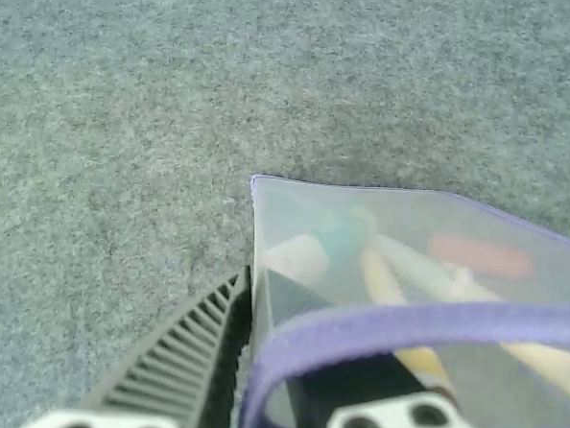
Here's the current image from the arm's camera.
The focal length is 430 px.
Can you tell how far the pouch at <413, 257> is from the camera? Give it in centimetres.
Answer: ~25.4 centimetres
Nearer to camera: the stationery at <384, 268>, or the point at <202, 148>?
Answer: the stationery at <384, 268>
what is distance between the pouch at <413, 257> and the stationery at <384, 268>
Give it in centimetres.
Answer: ~1.8 centimetres
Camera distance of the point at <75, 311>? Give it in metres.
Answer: ~0.260 metres
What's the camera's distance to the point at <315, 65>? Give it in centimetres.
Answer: ~31.3 centimetres
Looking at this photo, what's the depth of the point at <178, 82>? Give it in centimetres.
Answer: ~30.5 centimetres
